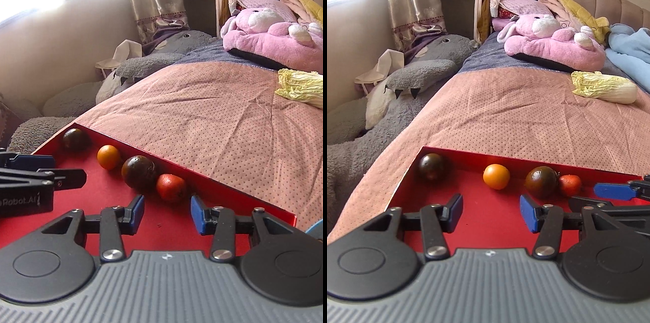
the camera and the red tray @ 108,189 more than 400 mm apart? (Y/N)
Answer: N
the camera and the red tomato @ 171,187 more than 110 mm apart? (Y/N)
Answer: Y
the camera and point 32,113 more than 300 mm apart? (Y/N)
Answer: Y
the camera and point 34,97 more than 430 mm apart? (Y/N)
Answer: Y
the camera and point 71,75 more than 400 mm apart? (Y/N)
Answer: Y
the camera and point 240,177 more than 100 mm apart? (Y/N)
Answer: Y
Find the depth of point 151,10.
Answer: 1095 mm
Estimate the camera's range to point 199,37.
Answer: 1031 mm
